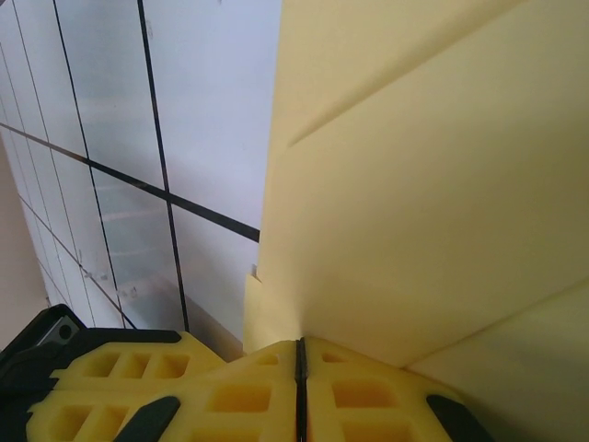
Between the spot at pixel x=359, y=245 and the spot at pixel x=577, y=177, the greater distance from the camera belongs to the spot at pixel x=359, y=245.
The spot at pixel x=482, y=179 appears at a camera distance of 2.1 inches.
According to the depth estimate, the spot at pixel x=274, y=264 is 3.7 inches from the camera.
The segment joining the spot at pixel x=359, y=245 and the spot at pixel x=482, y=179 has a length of 1.0 inches.
